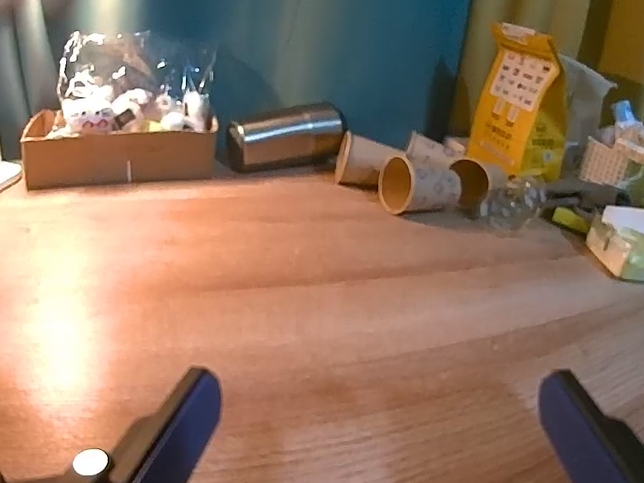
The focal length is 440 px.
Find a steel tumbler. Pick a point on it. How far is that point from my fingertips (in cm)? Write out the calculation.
Where the fingertips would meet: pixel (374, 375), depth ≈ 13.1 cm
Steel tumbler: pixel (285, 146), depth ≈ 55.1 cm
Ahead = object depth − fingertip depth = 55.1 − 13.1 = 42.0 cm
Right of the fingertips ≈ -11.9 cm
Down from the fingertips ≈ -18.7 cm
Total distance = √(ahead² + right² + down²) = √(42.0² + (-11.9)² + (-18.7)²) = 47.5 cm
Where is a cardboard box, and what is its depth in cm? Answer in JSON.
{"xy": [117, 151], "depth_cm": 43.1}
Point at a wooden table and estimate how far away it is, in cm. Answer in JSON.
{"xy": [308, 311], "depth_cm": 33.4}
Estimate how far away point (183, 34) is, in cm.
49.6
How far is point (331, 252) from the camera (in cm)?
41.8
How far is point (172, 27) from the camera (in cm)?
48.0
